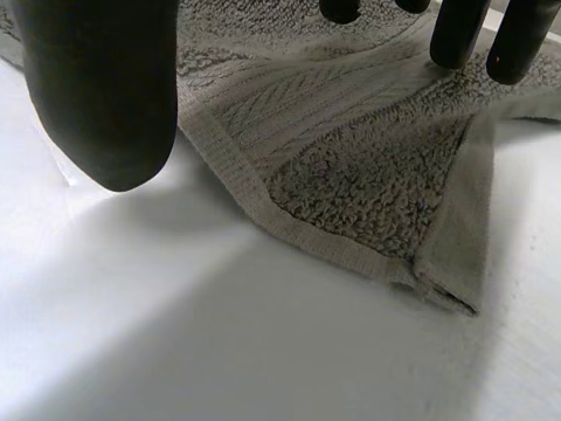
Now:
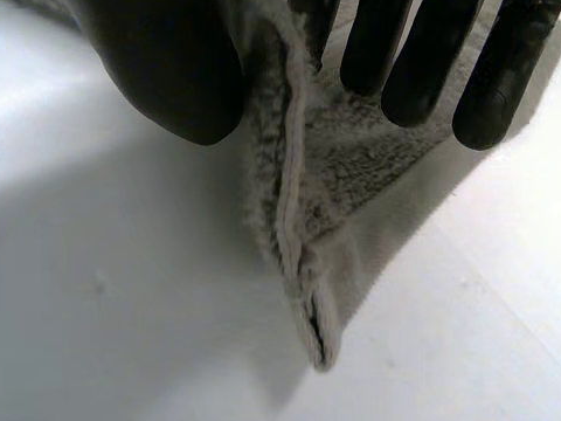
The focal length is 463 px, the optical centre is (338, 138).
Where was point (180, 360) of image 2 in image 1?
out of view
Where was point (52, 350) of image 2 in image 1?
out of view
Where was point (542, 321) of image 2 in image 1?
out of view
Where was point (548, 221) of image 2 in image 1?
out of view
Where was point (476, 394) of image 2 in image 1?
out of view
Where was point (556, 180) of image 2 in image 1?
out of view
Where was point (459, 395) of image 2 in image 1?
out of view
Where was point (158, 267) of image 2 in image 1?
out of view
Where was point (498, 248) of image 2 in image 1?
out of view
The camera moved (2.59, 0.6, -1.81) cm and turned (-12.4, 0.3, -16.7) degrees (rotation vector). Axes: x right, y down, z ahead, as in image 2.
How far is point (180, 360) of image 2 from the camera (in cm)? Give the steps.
Same point in image 1: out of view, so can't triangulate
Depth by eye ≈ 9.8 cm
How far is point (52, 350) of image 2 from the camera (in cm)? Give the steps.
Same point in image 1: out of view, so can't triangulate
Depth by eye ≈ 8.8 cm
